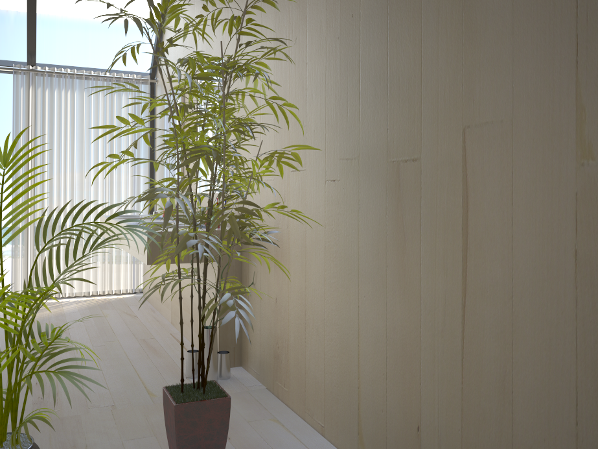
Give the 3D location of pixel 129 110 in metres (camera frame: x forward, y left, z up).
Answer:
(5.38, 1.61, 1.08)

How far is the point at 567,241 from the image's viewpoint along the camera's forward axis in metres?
1.29

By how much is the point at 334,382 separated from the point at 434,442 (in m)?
0.61

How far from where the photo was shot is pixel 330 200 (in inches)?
90.1

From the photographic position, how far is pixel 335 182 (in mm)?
2247

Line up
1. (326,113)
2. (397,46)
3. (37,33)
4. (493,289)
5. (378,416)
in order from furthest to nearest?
1. (37,33)
2. (326,113)
3. (378,416)
4. (397,46)
5. (493,289)

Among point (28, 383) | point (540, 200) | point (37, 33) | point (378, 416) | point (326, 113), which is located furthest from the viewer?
point (37, 33)

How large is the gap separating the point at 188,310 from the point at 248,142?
1319mm

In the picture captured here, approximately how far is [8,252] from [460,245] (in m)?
14.9

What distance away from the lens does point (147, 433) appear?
2.39 metres

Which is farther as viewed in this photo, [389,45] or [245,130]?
[245,130]

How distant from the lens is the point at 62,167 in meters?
5.15

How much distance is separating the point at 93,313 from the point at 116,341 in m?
0.97

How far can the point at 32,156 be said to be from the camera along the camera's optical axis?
1.65 m

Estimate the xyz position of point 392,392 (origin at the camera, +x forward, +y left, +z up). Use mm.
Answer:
(1931, -306, -551)

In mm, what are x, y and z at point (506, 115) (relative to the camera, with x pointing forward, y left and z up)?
(1435, -521, 272)

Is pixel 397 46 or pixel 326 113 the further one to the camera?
pixel 326 113

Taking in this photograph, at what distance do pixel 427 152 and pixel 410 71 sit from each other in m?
0.28

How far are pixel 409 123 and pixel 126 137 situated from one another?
4.09 meters

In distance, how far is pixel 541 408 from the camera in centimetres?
137

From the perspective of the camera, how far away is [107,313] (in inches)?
185

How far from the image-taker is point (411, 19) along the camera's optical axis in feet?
5.83

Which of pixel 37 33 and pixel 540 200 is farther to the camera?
pixel 37 33
